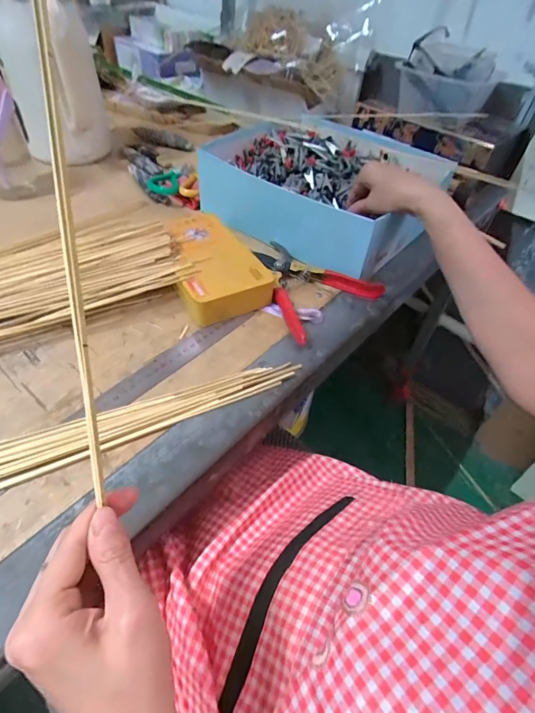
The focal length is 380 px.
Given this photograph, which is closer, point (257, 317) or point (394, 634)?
point (394, 634)

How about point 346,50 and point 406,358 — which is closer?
point 346,50

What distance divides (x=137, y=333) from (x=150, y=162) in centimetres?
43.9

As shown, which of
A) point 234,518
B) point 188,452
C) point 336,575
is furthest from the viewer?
point 234,518

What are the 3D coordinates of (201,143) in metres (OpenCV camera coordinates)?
(-0.154, -0.499, 0.896)

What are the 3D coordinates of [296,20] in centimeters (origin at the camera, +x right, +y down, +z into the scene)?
(6.1, -69.5, 79.1)

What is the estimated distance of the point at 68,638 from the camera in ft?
0.570

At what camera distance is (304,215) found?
1.628 feet

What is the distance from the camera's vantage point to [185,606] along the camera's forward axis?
31.6 centimetres

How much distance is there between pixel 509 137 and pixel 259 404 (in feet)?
2.558

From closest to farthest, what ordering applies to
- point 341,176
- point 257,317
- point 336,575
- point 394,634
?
point 394,634
point 336,575
point 257,317
point 341,176

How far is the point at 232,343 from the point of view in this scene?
43.8cm

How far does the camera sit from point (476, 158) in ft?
2.279

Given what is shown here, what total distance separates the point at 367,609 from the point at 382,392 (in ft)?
3.376

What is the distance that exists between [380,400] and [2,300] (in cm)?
103.6

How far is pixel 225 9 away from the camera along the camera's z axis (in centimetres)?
94.7

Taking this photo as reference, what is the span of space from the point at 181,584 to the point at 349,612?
17.0 centimetres

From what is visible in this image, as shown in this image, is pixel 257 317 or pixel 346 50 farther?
pixel 346 50

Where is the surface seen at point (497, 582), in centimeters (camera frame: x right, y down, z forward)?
(11.2, 11.1, 18.7)

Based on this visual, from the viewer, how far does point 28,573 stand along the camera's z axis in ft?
0.894

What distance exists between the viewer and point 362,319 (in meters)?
0.483

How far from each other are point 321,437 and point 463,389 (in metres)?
0.453

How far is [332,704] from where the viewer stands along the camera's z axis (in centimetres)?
19.2
